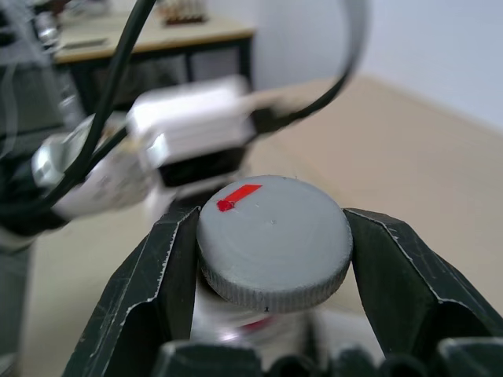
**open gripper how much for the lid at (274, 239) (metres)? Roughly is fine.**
about 0.04 m

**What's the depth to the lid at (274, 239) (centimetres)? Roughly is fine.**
about 9 cm

